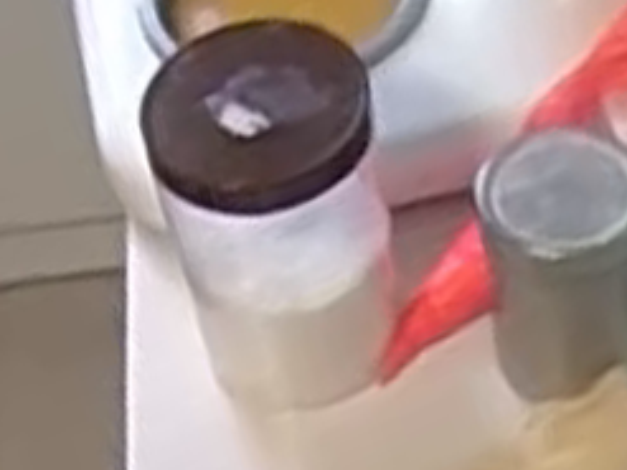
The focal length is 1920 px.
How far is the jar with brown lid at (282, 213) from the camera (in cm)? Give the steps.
Edges: (244, 20), (301, 408)
True size ≈ 15.3 cm
Size in the image = √((301 - 244)² + (408 - 20)²) = 392 px
Depth = focal length × true size / size in the image = 1920 × 15.3 / 392 = 74.9 cm
